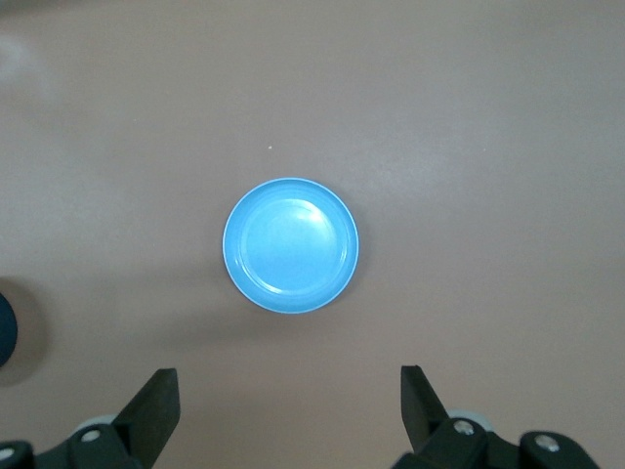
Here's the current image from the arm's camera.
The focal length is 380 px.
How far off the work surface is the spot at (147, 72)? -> About 0.0 cm
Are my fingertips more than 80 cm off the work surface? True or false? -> False
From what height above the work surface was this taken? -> About 56.8 cm
